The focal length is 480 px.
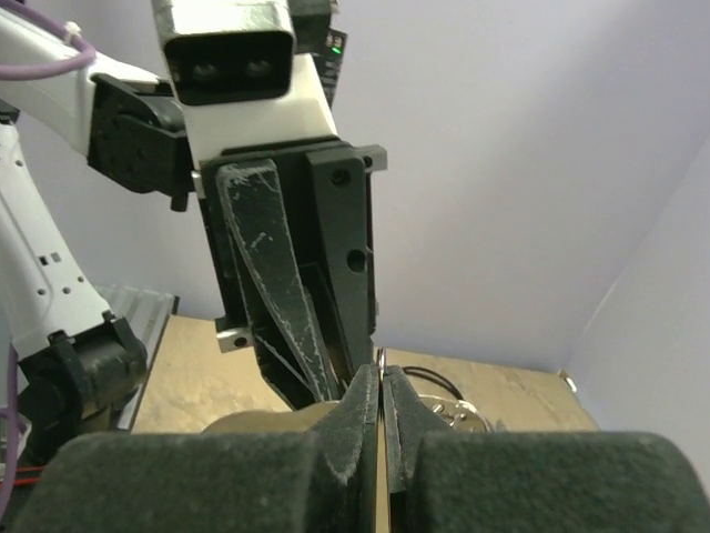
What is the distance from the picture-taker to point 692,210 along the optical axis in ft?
2.447

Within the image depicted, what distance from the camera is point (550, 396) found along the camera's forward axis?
83.7 centimetres

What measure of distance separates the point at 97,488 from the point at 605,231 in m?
0.906

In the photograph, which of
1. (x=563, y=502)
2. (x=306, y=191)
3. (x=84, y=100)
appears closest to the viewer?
(x=563, y=502)

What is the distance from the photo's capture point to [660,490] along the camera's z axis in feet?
0.099

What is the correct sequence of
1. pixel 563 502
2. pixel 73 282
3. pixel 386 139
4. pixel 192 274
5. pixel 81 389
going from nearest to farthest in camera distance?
pixel 563 502 < pixel 81 389 < pixel 73 282 < pixel 386 139 < pixel 192 274

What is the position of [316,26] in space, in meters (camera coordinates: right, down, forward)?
(-0.013, -0.082, 0.166)

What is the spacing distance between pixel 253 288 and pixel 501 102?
1.966 feet

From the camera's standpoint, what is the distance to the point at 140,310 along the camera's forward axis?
715 millimetres

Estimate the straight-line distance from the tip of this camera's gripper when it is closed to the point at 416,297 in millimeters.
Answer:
675

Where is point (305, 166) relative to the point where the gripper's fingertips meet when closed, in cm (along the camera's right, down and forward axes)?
(-2.7, -6.6, 3.8)

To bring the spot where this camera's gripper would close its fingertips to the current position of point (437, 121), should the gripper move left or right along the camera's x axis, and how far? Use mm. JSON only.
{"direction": "right", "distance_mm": 110}

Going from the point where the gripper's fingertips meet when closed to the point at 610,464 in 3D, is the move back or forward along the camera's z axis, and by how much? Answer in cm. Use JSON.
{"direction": "back", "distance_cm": 11.6}

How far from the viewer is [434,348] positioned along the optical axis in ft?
2.860

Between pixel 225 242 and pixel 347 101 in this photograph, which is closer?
pixel 225 242

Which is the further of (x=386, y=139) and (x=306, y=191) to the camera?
(x=386, y=139)

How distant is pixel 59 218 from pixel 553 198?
732mm

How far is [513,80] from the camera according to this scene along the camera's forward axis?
0.670m

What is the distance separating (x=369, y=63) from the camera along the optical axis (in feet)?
2.076

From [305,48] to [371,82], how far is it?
501 millimetres

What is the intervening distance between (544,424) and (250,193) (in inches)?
28.93

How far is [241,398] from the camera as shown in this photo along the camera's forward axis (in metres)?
0.625

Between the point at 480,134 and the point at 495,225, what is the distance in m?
0.154

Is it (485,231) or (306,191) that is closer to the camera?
(306,191)

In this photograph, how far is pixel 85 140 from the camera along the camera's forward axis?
1.021 feet

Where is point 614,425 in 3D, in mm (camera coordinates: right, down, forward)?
(448, 275, 795)

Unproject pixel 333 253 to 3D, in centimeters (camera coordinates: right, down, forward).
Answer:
(-0.8, -0.5, 18.8)
